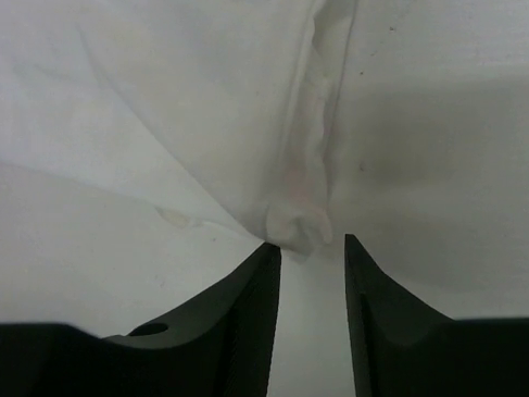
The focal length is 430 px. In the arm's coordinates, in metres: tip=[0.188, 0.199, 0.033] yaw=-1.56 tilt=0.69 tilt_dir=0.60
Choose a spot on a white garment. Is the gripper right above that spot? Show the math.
White garment: pixel (161, 62)
Spot straight below the gripper: (331, 228)
Gap right in the picture ≈ -0.072 m
Gap up in the picture ≈ 0.062 m
Picture right, in the arm's axes = (cos(yaw), sin(yaw)) = (cos(-1.56), sin(-1.56)) = (0.011, -1.000)
Picture up, in the arm's axes = (-sin(yaw), cos(yaw)) = (1.000, 0.011)
Move = gap right × picture right + gap up × picture up = -0.072 × (0.011, -1.000) + 0.062 × (1.000, 0.011) = (0.061, 0.073) m
Target = tip + move = (0.188, 0.199) + (0.061, 0.073) = (0.249, 0.272) m
Distance to move = √(0.061² + 0.073²) = 0.095 m
Lined up (within 0.02 m)? 0.095 ≥ 0.02, so no
